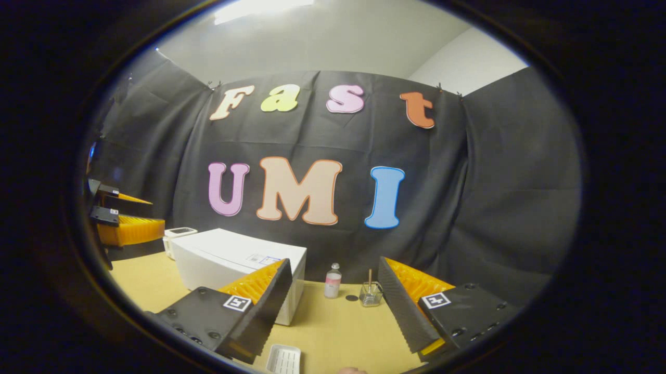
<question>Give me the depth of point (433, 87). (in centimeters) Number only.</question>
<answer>74.2</answer>
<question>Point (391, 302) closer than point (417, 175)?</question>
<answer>Yes.</answer>
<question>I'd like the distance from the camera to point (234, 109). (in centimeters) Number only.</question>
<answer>76.4</answer>
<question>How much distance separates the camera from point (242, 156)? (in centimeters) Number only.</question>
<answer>73.9</answer>
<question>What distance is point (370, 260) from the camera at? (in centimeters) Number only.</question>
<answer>70.7</answer>
